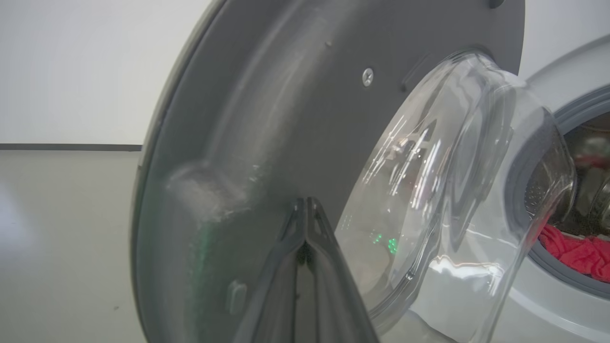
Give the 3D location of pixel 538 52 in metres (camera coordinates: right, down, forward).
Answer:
(0.333, -0.189, 0.309)

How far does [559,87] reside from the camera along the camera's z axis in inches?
12.44

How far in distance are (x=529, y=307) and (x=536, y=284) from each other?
46mm

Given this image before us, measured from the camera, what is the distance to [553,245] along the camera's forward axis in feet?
1.30

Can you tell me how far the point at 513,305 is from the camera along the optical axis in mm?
433

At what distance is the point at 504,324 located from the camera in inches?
17.83

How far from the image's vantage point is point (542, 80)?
326mm

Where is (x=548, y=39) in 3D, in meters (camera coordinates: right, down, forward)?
(0.338, -0.203, 0.297)

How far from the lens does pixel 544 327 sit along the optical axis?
0.41 m

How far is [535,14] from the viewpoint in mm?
297

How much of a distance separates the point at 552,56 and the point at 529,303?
434 millimetres

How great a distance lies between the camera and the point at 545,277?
40.0 centimetres

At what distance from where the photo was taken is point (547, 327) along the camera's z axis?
40.2 cm

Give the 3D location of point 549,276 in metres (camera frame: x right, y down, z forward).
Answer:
(0.442, 0.167, 0.396)
